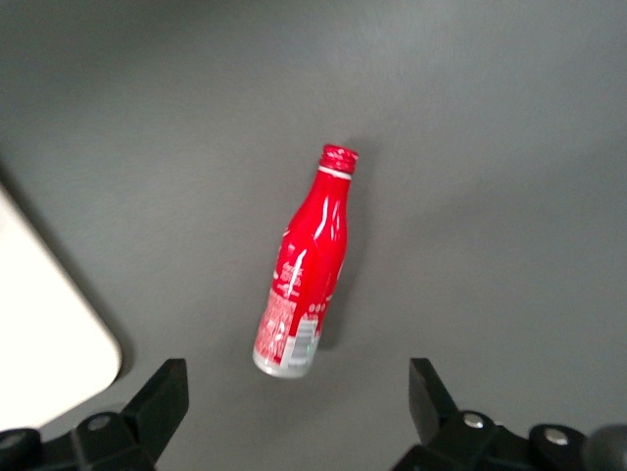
1. Which one is closer up, point x=232, y=123 or point x=77, y=443? Tell me briefly.
Point x=77, y=443, by the look of it.
2. Would you say point x=415, y=54 sits under 20cm away from the camera?
no
3. Using depth, how far is point x=64, y=303 from point x=77, y=443? Tell me briefly.
29.7cm
4. Determine the distance from point x=390, y=392 to point x=453, y=50. Answer in a sentence.
My estimate is 29.2cm.
5. Tell me the distance from the viewpoint to point x=449, y=171. Tell me briefly.
Depth: 30.5cm.
